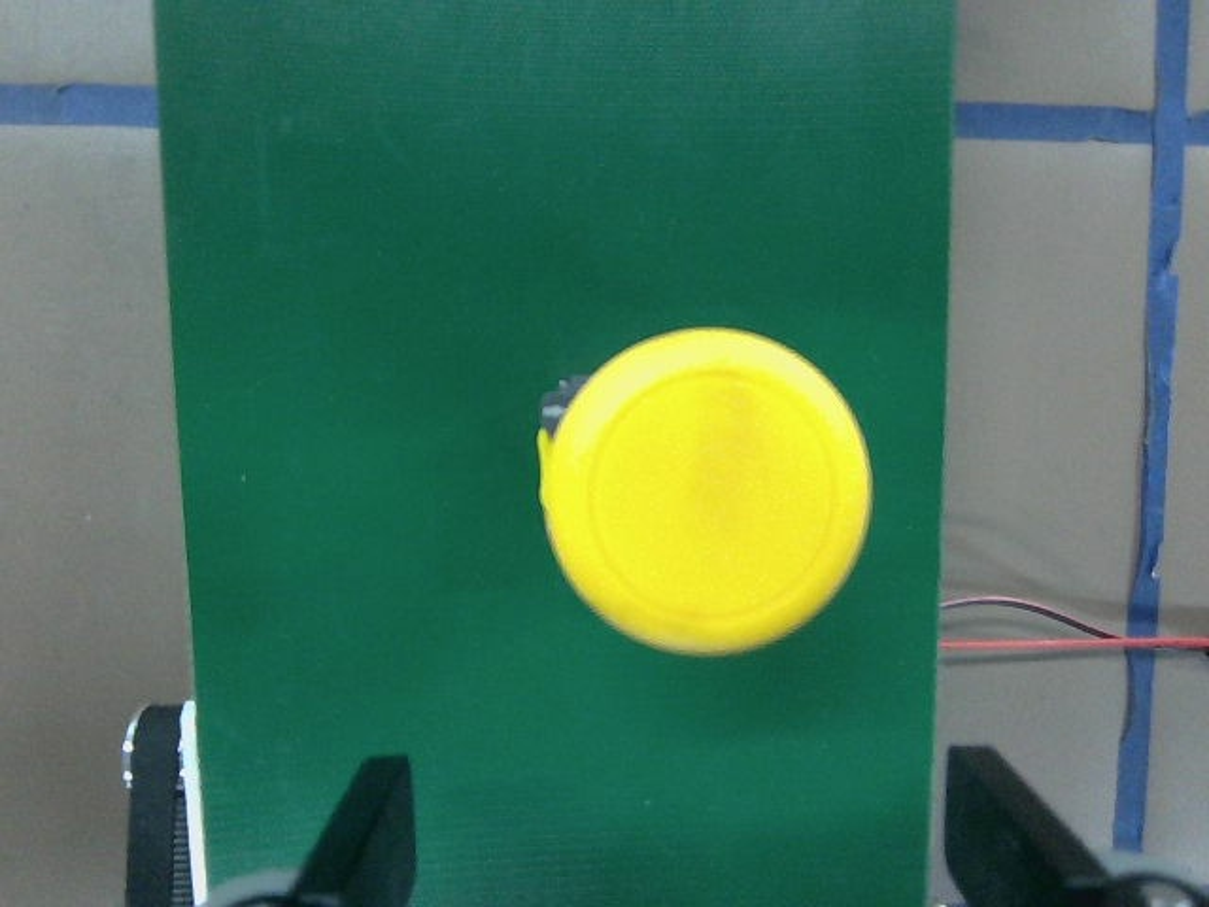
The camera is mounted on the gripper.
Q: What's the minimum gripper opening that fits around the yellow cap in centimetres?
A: About 5.2 cm
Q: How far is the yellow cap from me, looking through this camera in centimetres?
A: About 13.5 cm
